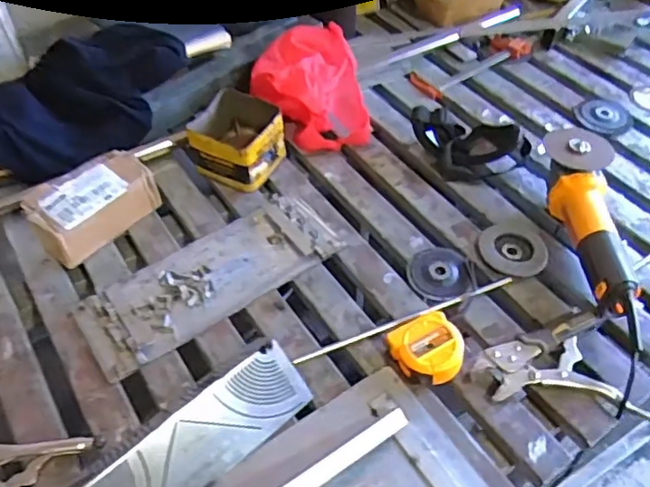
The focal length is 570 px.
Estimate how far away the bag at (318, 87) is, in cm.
97.3
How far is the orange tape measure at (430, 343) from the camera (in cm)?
69.6
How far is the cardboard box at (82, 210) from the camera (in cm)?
83.4
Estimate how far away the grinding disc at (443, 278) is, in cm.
79.2
